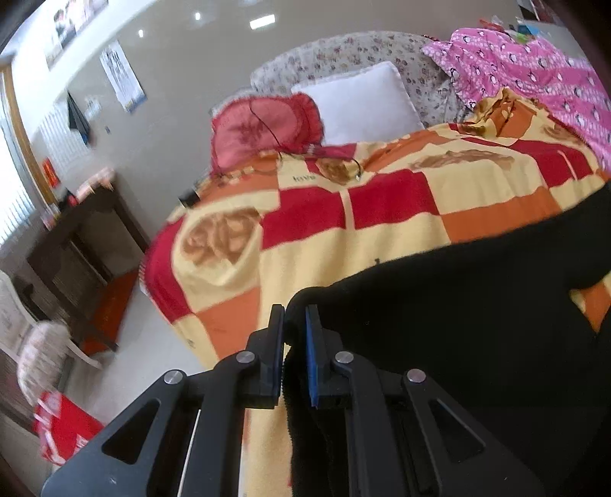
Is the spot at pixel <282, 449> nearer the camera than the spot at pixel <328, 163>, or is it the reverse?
spot at pixel <282, 449>
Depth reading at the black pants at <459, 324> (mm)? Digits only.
137
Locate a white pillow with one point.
<358, 103>
